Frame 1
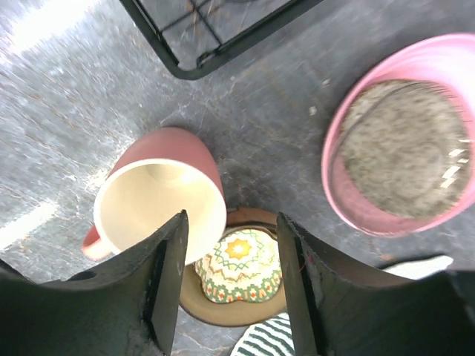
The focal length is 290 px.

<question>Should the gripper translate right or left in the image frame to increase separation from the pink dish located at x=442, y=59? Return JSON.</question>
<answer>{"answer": "left"}</answer>
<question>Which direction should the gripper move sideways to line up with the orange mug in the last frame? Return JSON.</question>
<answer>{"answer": "left"}</answer>
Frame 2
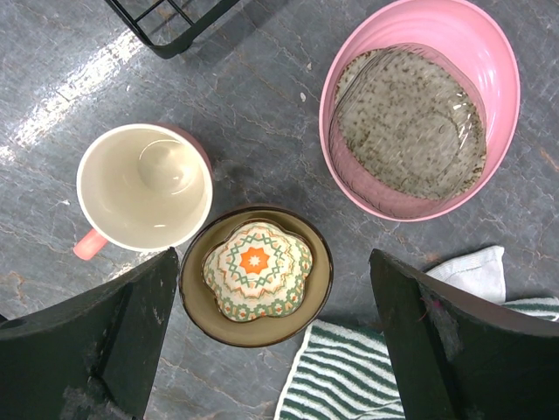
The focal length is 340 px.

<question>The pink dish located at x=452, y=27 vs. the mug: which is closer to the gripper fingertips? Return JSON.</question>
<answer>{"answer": "mug"}</answer>
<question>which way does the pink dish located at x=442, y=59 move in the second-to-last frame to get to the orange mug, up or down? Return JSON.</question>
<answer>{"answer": "down"}</answer>
